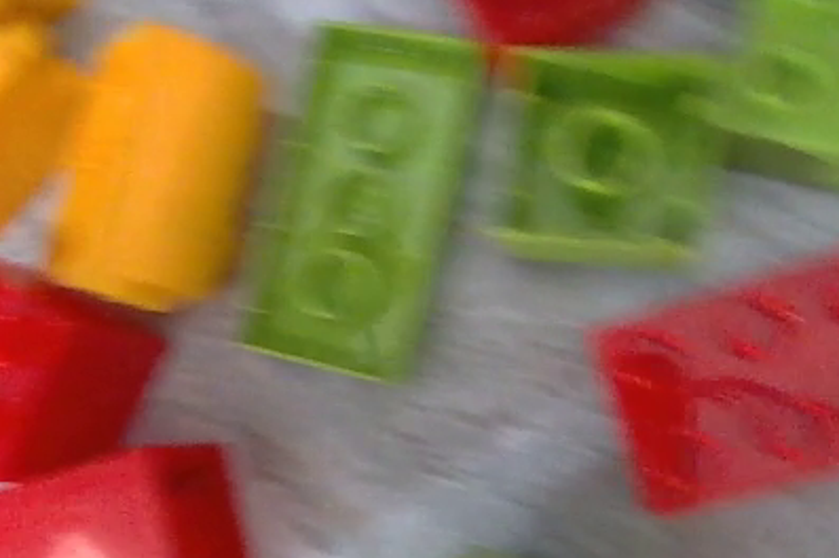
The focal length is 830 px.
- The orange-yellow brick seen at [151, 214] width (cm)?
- Just about 3.3 centimetres.
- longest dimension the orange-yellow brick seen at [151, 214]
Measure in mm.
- My estimate is 48 millimetres.
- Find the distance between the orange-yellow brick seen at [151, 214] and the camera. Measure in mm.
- I'd say 143 millimetres.
